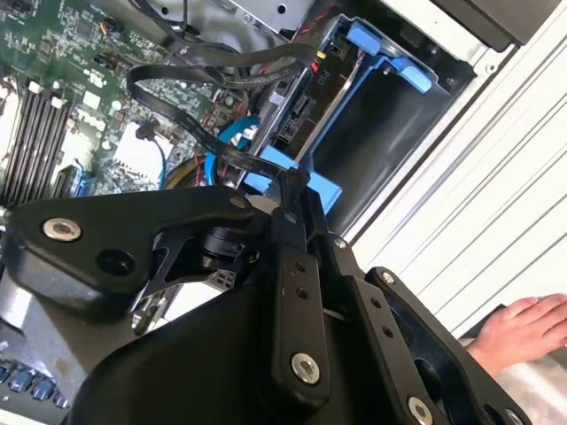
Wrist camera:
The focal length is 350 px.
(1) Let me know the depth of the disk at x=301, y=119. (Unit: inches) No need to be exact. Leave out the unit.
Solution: 7
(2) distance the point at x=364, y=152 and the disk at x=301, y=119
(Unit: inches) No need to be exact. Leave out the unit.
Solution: 3
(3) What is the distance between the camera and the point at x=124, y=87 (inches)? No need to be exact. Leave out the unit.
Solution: 12
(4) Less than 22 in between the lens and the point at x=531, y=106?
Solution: yes
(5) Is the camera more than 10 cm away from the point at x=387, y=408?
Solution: no
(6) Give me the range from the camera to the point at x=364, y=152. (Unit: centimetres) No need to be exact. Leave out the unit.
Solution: 25
